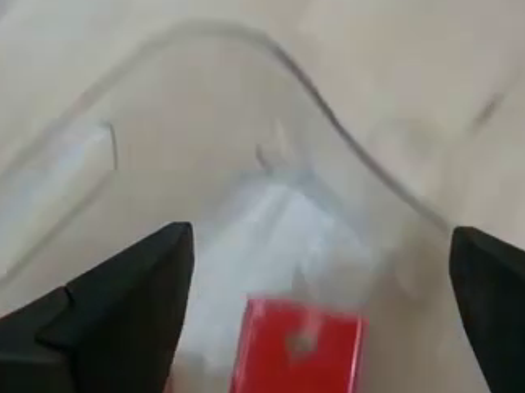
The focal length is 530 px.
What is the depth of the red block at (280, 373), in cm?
18.7
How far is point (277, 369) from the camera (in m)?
0.18
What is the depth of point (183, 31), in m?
0.27
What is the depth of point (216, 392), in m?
0.22
